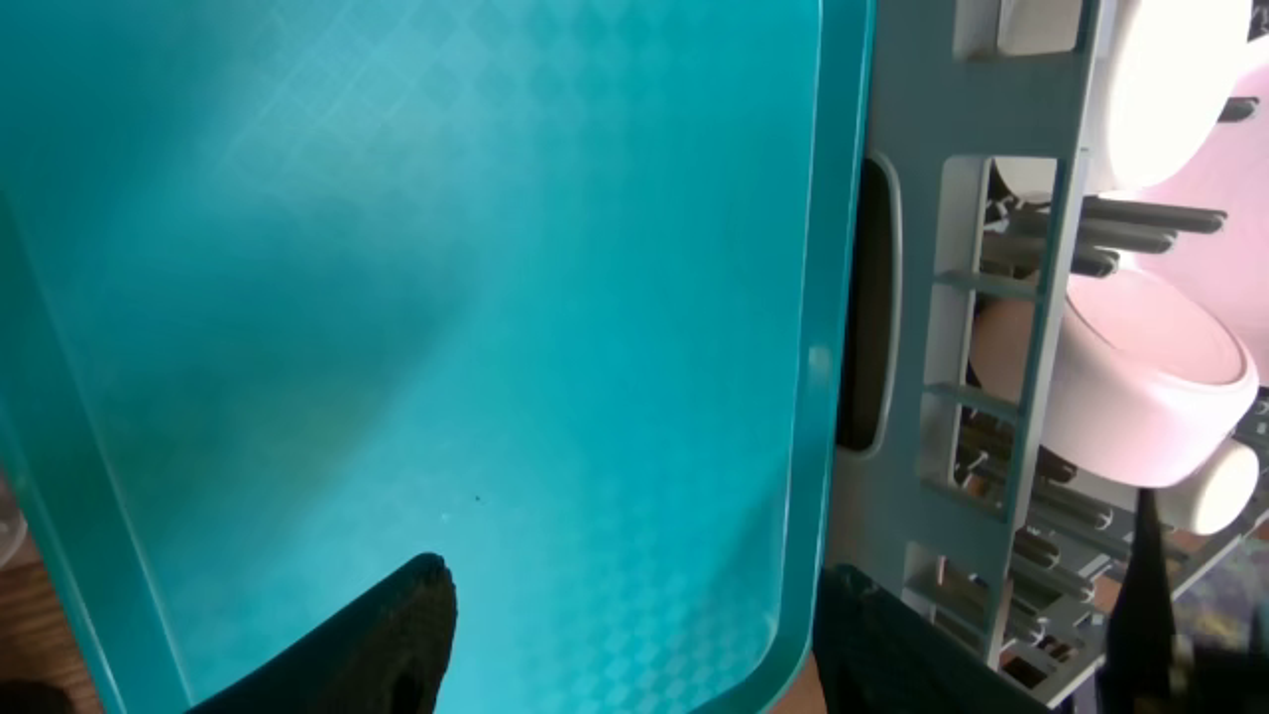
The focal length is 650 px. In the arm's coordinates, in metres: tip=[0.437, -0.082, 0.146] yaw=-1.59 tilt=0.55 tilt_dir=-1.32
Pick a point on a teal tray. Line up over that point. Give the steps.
Teal tray: at (425, 266)
Where the gripper would land: (406, 338)
Error right in the image ≈ 0.008 m
Error up in the image ≈ 0.024 m
Image right, in the arm's axes = (cos(yaw), sin(yaw)) = (cos(-1.59), sin(-1.59)) = (-0.019, -1.000)
Image up, in the arm's axes = (-sin(yaw), cos(yaw)) = (1.000, -0.019)
Move = error right × image right + error up × image up = 0.008 × (-0.019, -1.000) + 0.024 × (1.000, -0.019) = (0.024, -0.008) m
New position = tip + move = (0.437, -0.082) + (0.024, -0.008) = (0.461, -0.090) m
Distance to move = √(0.024² + (-0.008)²) = 0.025 m
Lined up before the move (within 0.02 m)? 0.025 ≥ 0.02, so no
